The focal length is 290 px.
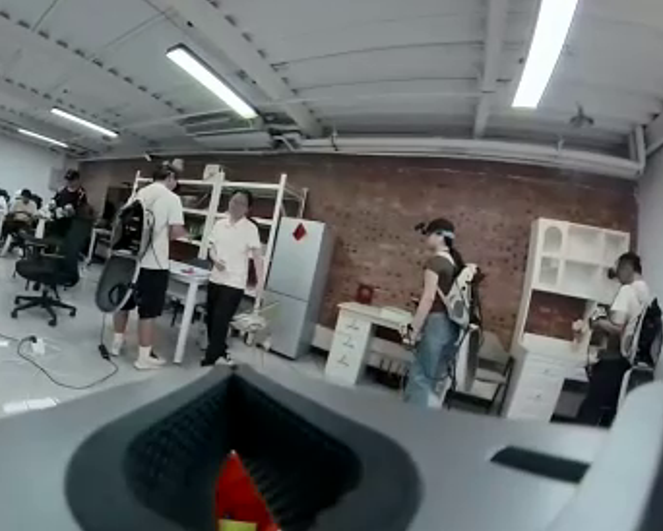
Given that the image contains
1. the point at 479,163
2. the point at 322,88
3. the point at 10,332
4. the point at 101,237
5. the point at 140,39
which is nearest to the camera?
the point at 10,332

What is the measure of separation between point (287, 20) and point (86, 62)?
8.034ft

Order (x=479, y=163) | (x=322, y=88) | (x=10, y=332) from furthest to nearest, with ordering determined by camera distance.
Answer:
(x=479, y=163) > (x=322, y=88) > (x=10, y=332)

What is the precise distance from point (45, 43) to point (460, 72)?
4097 mm

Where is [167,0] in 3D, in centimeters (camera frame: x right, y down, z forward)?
(-93.5, -175.5, 124.0)

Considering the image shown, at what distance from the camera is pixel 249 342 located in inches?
121.29

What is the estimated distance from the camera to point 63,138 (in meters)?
3.66

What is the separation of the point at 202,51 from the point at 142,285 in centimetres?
222.0

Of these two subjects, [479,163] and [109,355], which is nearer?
[109,355]

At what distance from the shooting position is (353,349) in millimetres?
2959

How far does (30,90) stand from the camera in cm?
231.1

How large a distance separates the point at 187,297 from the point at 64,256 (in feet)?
3.96

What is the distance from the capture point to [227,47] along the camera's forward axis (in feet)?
6.08

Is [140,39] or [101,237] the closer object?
[140,39]

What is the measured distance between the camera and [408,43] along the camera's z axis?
1.95 m

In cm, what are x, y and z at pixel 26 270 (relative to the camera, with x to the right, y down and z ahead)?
(-244.4, 13.2, 154.8)

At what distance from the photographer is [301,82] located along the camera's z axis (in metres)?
2.64

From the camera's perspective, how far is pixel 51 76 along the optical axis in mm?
2112

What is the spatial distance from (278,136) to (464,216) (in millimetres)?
2359

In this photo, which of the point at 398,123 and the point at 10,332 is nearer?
the point at 10,332

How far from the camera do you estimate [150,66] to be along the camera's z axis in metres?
2.27

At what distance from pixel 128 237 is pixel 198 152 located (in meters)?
3.13

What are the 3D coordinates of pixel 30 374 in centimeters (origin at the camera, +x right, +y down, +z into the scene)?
(-171.3, 76.4, 111.3)
